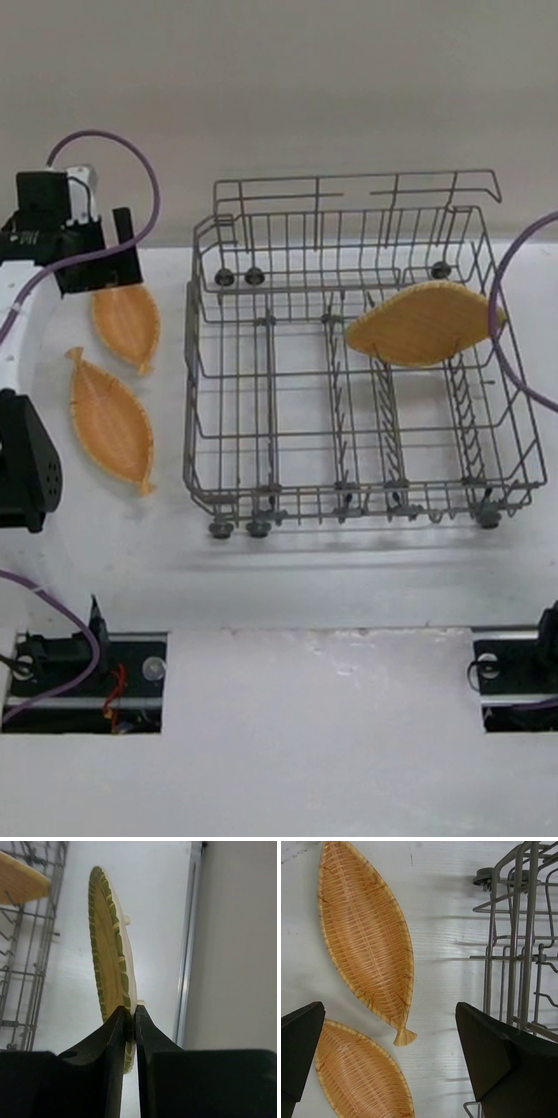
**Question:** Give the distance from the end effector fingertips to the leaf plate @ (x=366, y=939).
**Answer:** 7.2 in

